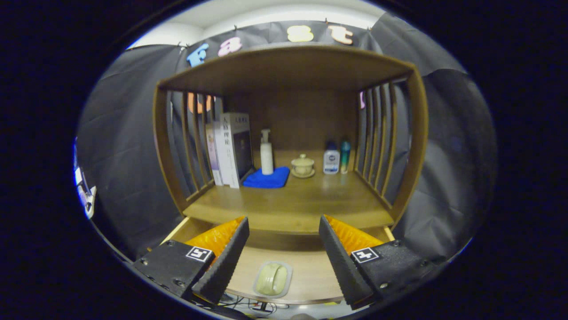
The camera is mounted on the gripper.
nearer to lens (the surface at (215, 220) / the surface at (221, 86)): the surface at (215, 220)
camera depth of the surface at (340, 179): 49cm
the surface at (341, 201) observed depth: 35cm
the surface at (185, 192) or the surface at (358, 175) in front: the surface at (358, 175)
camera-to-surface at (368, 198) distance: 35cm
